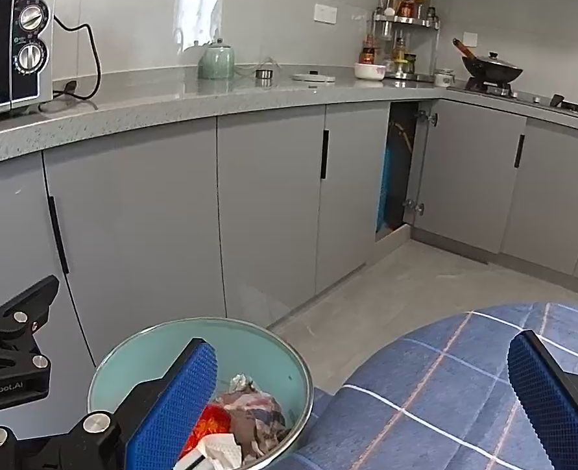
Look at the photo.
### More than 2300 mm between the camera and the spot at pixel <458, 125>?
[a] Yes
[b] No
b

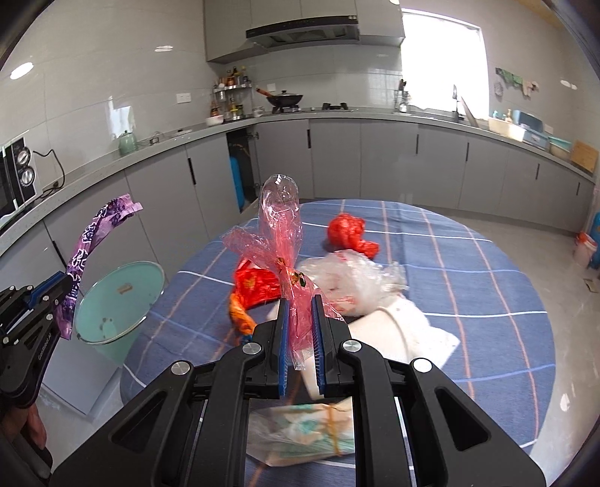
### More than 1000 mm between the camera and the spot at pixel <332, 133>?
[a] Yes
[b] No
a

